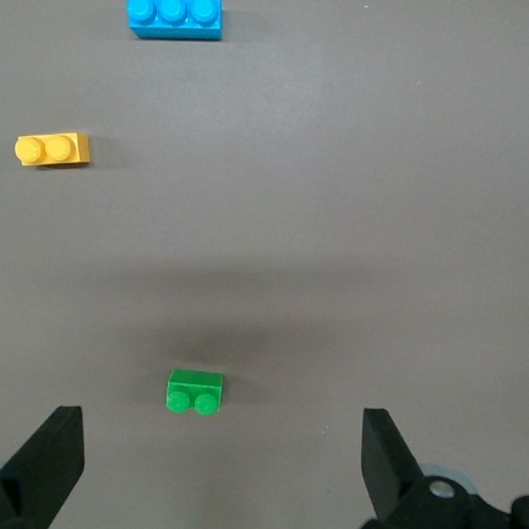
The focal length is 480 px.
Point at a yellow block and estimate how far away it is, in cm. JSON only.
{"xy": [59, 148], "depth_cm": 49.3}
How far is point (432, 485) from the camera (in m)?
0.107
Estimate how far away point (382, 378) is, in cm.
59.4
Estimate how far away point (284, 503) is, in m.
0.621
